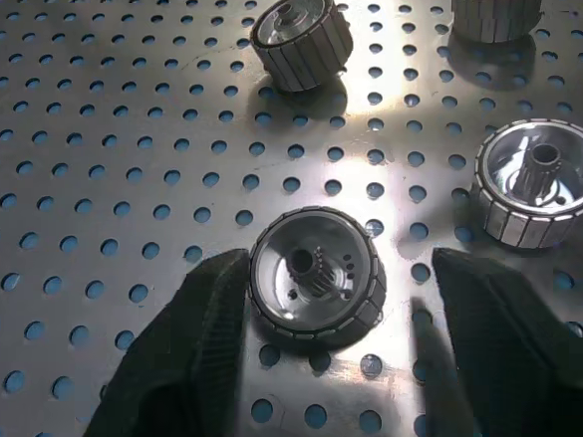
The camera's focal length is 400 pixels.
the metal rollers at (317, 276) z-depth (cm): 10
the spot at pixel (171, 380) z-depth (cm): 6
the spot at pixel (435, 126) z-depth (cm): 15
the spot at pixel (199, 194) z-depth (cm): 14
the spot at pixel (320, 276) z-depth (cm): 10
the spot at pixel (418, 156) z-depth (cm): 14
